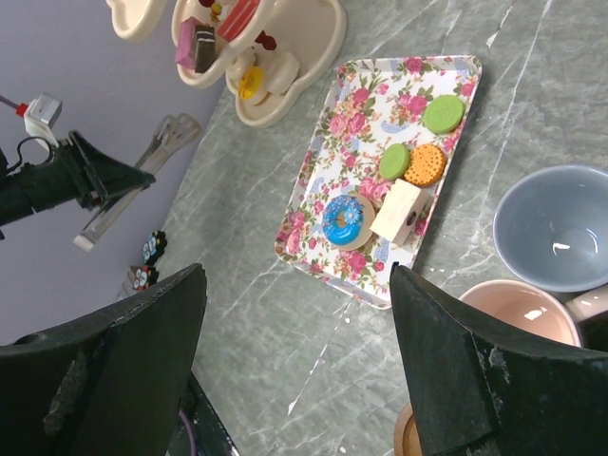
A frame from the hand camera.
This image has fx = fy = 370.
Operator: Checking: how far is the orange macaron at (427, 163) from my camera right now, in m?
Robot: 0.410
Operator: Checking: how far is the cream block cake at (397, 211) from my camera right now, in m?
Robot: 0.404
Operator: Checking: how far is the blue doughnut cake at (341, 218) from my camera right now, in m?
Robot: 0.449
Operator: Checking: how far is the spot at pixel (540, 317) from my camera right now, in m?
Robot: 0.266
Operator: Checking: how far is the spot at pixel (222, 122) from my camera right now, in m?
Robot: 0.740
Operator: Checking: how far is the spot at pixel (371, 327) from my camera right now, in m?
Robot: 0.428
